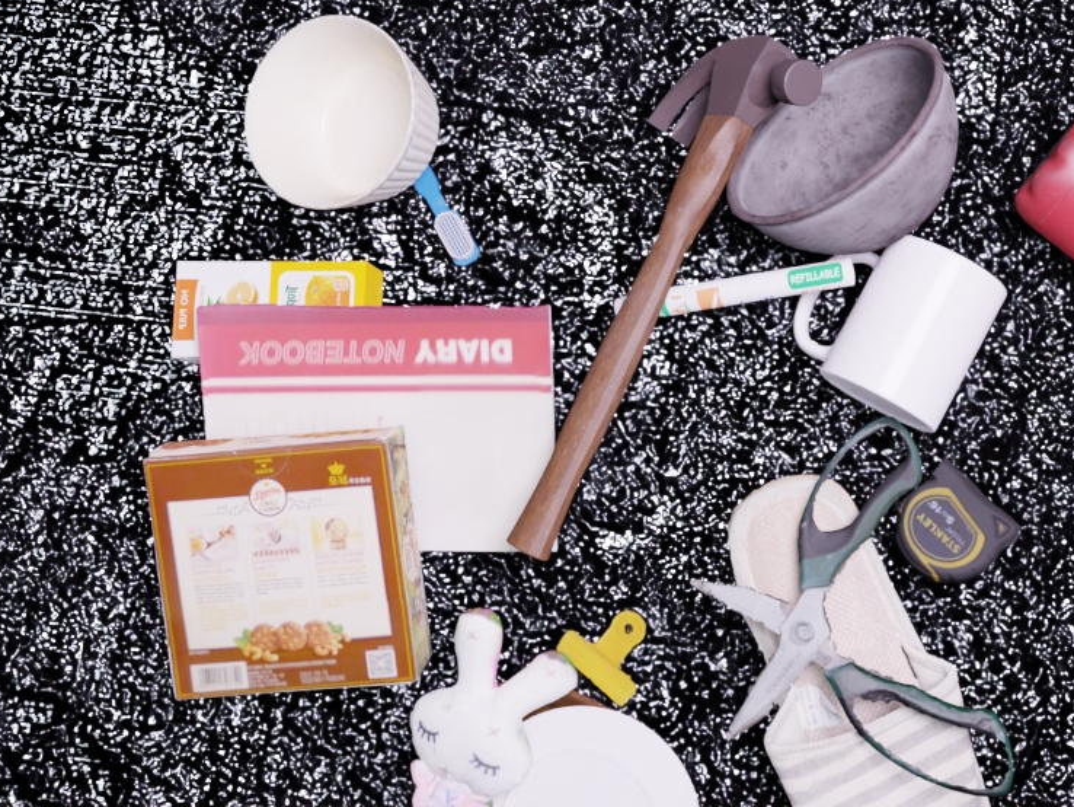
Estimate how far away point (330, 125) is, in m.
0.779
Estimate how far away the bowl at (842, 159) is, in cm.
77.2
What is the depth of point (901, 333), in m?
0.746
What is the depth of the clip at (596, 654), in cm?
78.3
